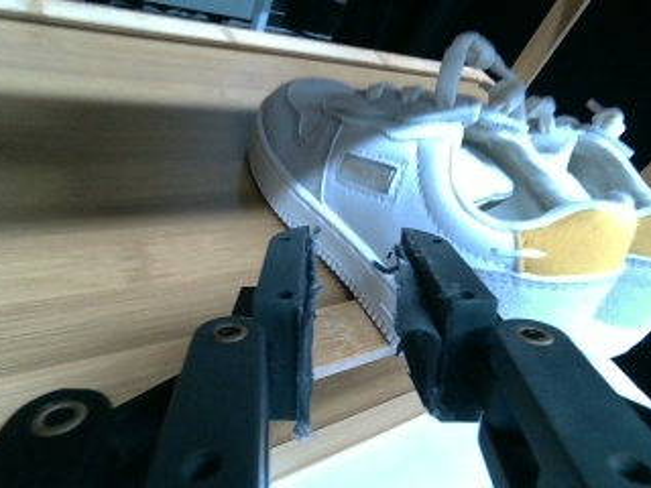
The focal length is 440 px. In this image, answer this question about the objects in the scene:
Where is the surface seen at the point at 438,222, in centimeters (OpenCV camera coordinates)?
(3.6, -0.7, 14.3)

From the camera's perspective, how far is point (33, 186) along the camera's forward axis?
0.486 ft

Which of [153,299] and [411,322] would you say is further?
[153,299]

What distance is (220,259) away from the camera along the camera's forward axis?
6.17 inches

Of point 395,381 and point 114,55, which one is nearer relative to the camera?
point 114,55

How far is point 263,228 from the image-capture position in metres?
0.18

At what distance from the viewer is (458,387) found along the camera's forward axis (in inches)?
3.20

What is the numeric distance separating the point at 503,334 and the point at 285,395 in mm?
38

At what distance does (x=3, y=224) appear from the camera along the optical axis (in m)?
0.13

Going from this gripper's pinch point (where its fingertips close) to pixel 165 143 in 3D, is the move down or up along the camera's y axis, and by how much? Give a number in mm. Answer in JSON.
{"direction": "up", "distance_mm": 45}

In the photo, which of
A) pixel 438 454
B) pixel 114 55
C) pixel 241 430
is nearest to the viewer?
pixel 241 430

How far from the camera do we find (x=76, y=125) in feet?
0.58

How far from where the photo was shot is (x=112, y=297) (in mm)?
132

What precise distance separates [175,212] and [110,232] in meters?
0.03

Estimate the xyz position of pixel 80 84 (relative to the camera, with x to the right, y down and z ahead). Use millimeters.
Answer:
(-109, -71, 194)

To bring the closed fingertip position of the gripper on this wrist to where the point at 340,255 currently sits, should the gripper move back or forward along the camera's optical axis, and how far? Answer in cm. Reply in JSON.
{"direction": "forward", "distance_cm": 4.8}

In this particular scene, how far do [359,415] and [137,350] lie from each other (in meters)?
0.25

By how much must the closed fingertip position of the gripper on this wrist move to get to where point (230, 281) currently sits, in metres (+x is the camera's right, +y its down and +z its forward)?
(-0.041, 0.011, 0.040)

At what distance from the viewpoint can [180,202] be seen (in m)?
0.17

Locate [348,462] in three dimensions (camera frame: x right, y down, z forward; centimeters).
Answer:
(1.7, 15.7, 31.5)

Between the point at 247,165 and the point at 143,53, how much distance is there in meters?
0.09

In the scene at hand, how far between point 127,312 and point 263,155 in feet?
0.27

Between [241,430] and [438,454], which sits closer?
[241,430]

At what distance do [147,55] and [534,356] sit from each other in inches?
9.28

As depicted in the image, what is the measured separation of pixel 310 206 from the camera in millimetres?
166

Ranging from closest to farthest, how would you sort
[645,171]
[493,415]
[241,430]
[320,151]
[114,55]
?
1. [241,430]
2. [493,415]
3. [320,151]
4. [114,55]
5. [645,171]

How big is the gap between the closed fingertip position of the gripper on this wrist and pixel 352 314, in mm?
49
